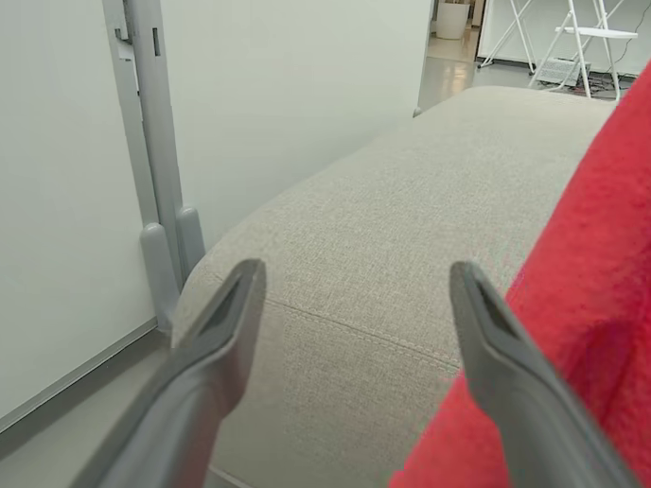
1. Find which of the surface at 507,236 and the surface at 190,114 lies farther from the camera.
the surface at 190,114
2. need distance the surface at 507,236 to the surface at 78,12
0.508 meters
3. Depth reading at the surface at 127,287?
0.674 meters
4. depth of the surface at 642,346
0.137 meters
5. What's the distance to the surface at 132,323 from the camera position?
0.699 meters
